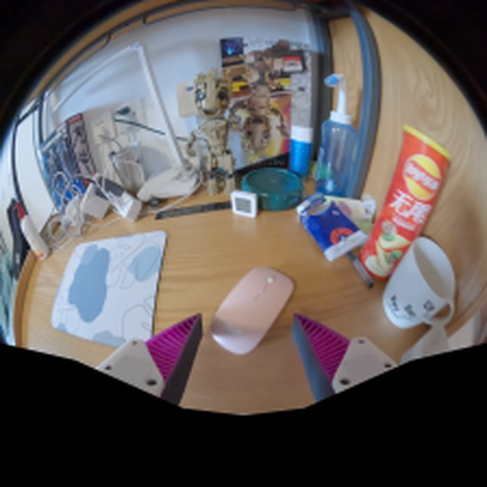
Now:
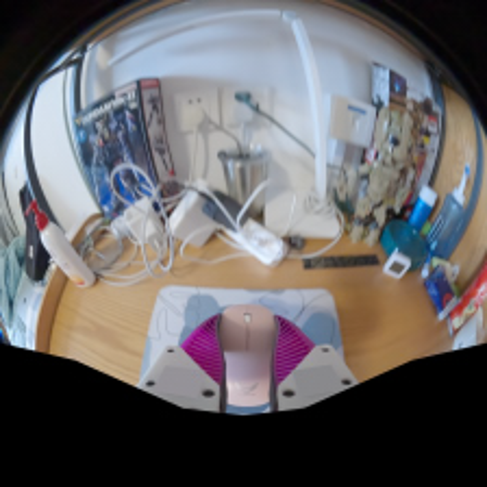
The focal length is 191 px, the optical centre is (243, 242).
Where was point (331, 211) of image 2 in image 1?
[192, 175]
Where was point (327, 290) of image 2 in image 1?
[164, 231]
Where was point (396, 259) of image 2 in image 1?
[237, 197]
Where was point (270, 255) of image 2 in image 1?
[126, 211]
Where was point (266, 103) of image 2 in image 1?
[139, 110]
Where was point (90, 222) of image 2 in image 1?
[51, 220]
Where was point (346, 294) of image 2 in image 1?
[181, 232]
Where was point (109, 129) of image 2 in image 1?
[56, 153]
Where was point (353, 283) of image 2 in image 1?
[191, 224]
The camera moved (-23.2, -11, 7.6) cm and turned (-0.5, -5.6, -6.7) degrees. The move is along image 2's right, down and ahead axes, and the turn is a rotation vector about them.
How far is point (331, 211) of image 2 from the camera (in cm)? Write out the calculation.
Same point in image 1: (192, 175)
Lens distortion: too large to triangulate
Depth by eye ≈ 34.9 cm
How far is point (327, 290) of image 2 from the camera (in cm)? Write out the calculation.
Same point in image 1: (164, 231)
Lens distortion: too large to triangulate
Depth by eye ≈ 26.2 cm
